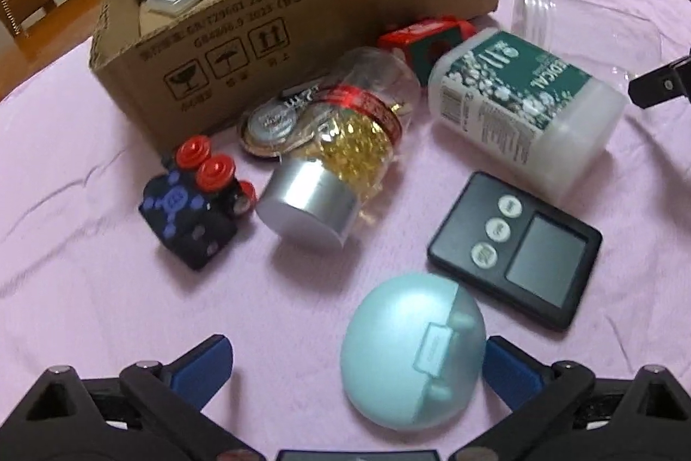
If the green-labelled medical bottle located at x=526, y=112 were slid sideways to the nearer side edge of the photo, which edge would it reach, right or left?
Right
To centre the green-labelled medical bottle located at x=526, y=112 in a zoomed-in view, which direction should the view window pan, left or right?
Right
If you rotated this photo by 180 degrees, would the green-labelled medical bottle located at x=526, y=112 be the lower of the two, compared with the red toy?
No
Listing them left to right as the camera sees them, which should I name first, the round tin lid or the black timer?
The round tin lid
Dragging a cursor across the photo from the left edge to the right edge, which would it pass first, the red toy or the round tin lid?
The round tin lid
